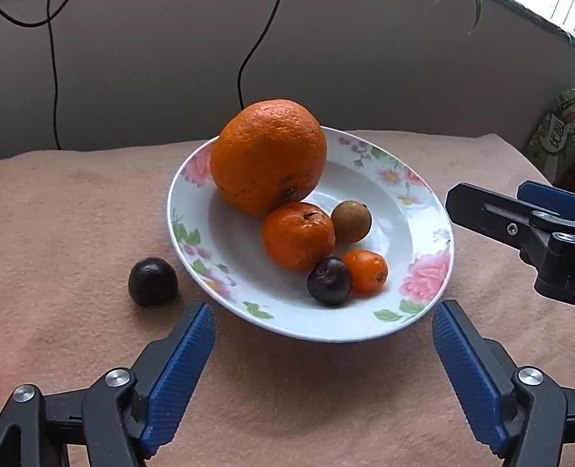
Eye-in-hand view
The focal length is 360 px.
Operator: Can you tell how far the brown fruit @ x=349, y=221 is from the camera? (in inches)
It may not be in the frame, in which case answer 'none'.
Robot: It's 8.7 inches away.
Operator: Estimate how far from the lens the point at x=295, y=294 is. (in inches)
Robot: 7.9 inches or so.
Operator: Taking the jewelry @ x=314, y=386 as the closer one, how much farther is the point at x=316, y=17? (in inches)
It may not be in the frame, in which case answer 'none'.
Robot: none
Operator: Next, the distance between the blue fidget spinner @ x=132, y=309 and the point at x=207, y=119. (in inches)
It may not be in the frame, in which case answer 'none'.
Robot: none
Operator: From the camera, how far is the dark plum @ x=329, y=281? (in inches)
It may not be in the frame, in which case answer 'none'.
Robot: Its depth is about 7.3 inches.
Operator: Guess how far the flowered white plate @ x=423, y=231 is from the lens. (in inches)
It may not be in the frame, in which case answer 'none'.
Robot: Looks like 8.8 inches.
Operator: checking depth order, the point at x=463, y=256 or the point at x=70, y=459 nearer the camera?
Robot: Pretty sure it's the point at x=70, y=459.
